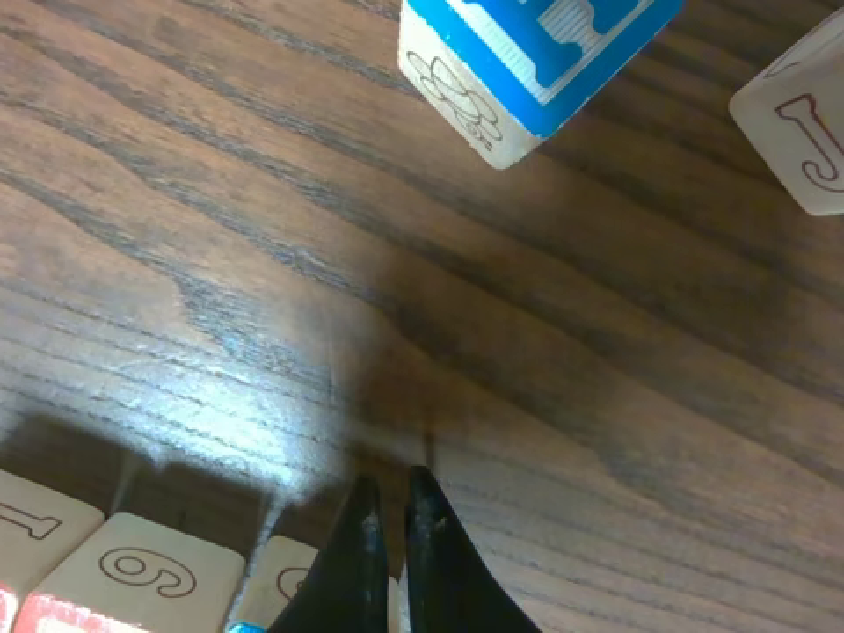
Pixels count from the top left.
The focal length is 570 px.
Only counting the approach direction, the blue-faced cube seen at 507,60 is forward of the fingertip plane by 1.9 centimeters.
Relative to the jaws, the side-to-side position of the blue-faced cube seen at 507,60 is 1.9 centimeters right.
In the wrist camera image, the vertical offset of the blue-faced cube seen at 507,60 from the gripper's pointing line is 7.0 centimeters up.
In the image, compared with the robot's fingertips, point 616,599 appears lower.
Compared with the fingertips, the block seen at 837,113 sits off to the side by 7.3 centimeters right.
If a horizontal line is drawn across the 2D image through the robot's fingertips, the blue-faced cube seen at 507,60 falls above it.
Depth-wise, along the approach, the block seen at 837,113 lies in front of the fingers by 2.4 centimeters.
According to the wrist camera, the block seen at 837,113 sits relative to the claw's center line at 6.3 centimeters up.
